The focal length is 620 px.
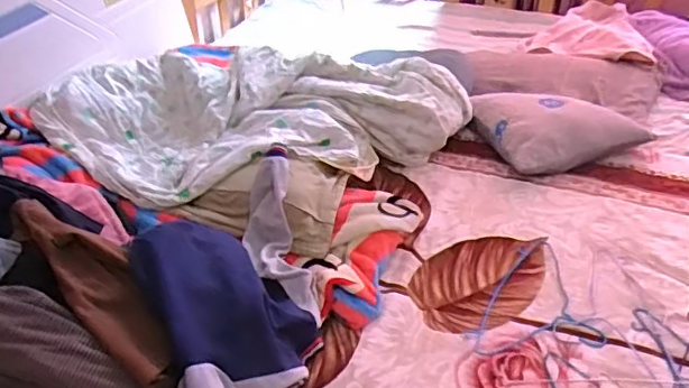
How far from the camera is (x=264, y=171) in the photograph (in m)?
1.40

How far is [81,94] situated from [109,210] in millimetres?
425

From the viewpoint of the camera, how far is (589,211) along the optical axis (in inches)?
61.69

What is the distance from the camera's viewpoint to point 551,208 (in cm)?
158.0

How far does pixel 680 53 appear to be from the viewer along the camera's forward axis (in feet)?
7.24

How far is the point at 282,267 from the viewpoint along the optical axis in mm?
1285

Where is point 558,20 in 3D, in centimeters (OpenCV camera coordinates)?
(86.6, -70.2, 252.9)

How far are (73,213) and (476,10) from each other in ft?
6.72

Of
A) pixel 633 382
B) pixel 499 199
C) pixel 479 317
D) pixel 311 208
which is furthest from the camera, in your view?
pixel 499 199

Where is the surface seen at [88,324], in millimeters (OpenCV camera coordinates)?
(-424, 216, 1033)

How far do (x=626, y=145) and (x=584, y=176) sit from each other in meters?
0.19

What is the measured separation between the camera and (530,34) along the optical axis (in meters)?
2.48

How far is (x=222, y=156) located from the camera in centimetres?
155.6

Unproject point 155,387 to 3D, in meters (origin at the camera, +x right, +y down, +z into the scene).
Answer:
(-0.310, 0.317, 1.024)

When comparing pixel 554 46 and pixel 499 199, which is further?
pixel 554 46

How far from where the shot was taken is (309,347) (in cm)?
119.5

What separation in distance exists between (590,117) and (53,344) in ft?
4.64

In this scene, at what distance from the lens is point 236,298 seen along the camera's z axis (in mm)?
1137

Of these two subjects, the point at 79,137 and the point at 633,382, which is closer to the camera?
the point at 633,382

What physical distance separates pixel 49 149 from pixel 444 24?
1721 millimetres

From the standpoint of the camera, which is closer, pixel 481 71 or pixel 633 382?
pixel 633 382

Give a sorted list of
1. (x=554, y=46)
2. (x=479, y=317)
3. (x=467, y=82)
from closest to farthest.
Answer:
1. (x=479, y=317)
2. (x=467, y=82)
3. (x=554, y=46)

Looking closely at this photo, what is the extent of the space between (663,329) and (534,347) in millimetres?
274
